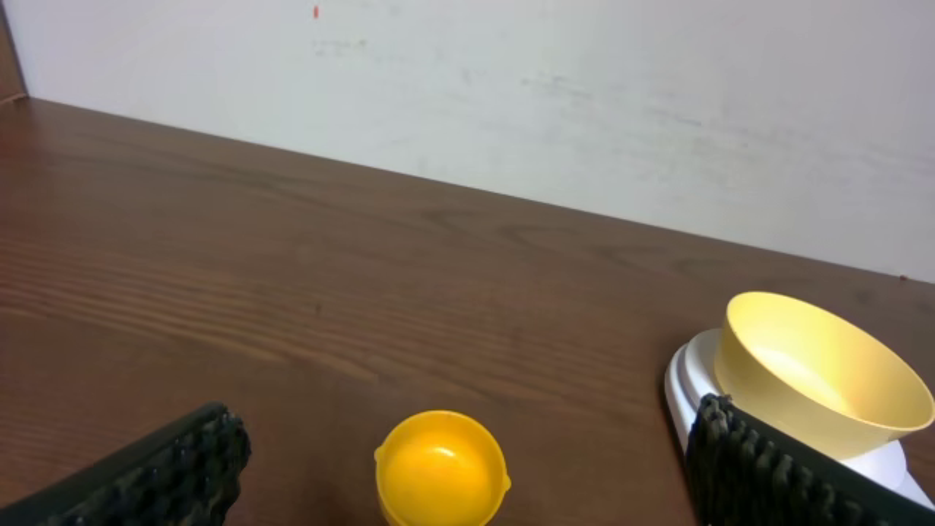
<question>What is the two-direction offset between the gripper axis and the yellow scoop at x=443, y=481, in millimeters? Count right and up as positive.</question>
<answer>[-14, -143]</answer>
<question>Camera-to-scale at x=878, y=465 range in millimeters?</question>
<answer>288</answer>
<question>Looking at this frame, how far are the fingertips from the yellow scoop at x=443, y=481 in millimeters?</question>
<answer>178</answer>
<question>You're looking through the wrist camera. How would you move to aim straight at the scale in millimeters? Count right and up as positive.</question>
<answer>[+250, -166]</answer>
